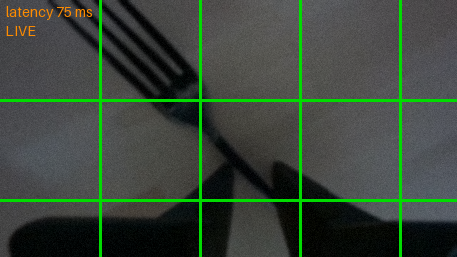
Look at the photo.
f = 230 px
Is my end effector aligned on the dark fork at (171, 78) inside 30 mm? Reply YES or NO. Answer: NO
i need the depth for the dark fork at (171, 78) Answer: That's 100 mm.
